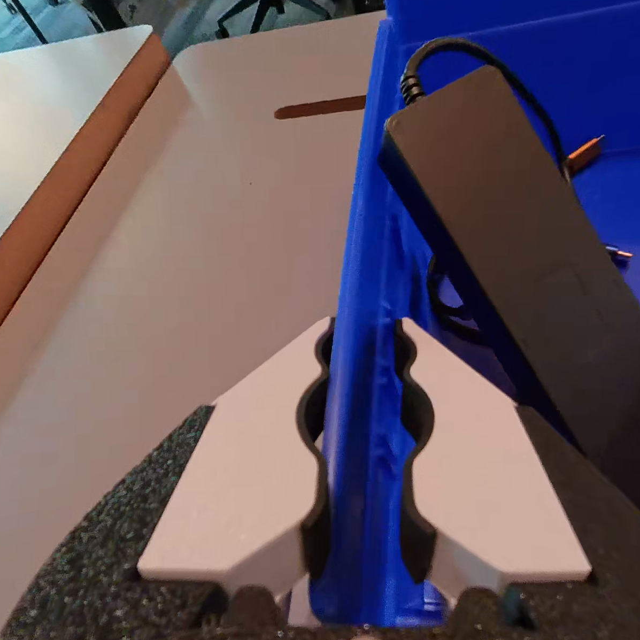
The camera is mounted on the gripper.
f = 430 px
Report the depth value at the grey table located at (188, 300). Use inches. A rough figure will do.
12 in.
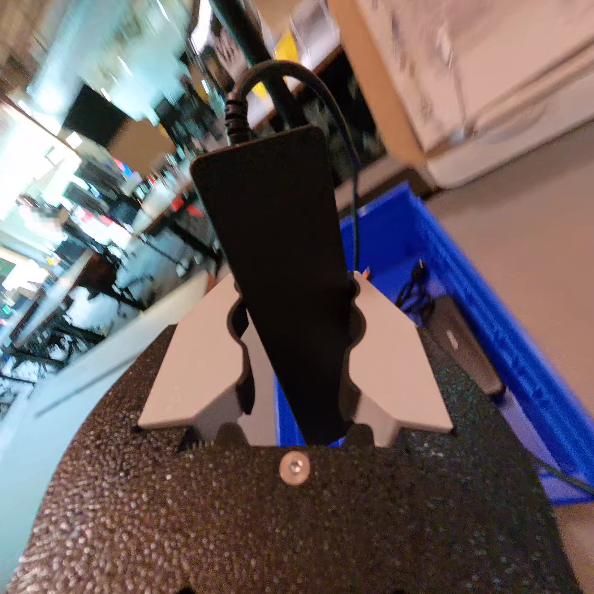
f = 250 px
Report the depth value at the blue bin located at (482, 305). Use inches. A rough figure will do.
8 in.
